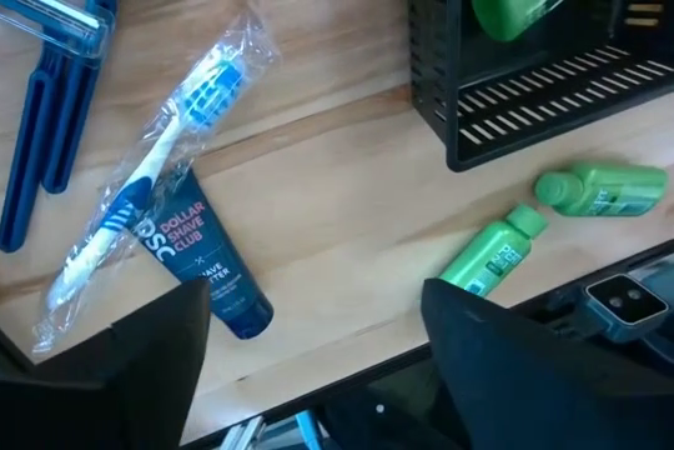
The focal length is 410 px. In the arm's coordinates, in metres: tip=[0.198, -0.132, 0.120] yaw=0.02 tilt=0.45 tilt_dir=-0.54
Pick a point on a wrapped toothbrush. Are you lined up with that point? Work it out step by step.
Wrapped toothbrush: at (152, 169)
Where the gripper would land: (208, 146)
Error right in the picture ≈ -0.028 m
Error up in the picture ≈ -0.004 m
Picture right, in the arm's axes = (cos(yaw), sin(yaw)) = (cos(0.02), sin(0.02)) = (1.000, 0.020)
Picture up, in the arm's axes = (-sin(yaw), cos(yaw)) = (-0.020, 1.000)
Move = error right × picture right + error up × picture up = -0.028 × (1.000, 0.020) + (-0.004) × (-0.020, 1.000) = (-0.028, -0.005) m
New position = tip + move = (0.198, -0.132) + (-0.028, -0.005) = (0.170, -0.137) m
Distance to move = √((-0.028)² + (-0.005)²) = 0.028 m
Lined up (within 0.02 m)? 0.028 ≥ 0.02, so no
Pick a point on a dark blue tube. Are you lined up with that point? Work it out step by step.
Dark blue tube: at (202, 265)
Where the gripper would land: (208, 146)
Error right in the picture ≈ -0.012 m
Error up in the picture ≈ -0.061 m
Picture right, in the arm's axes = (cos(yaw), sin(yaw)) = (cos(0.02), sin(0.02)) = (1.000, 0.020)
Picture up, in the arm's axes = (-sin(yaw), cos(yaw)) = (-0.020, 1.000)
Move = error right × picture right + error up × picture up = -0.012 × (1.000, 0.020) + (-0.061) × (-0.020, 1.000) = (-0.011, -0.061) m
New position = tip + move = (0.198, -0.132) + (-0.011, -0.061) = (0.187, -0.193) m
Distance to move = √((-0.011)² + (-0.061)²) = 0.062 m
Lined up (within 0.02 m)? 0.062 ≥ 0.02, so no
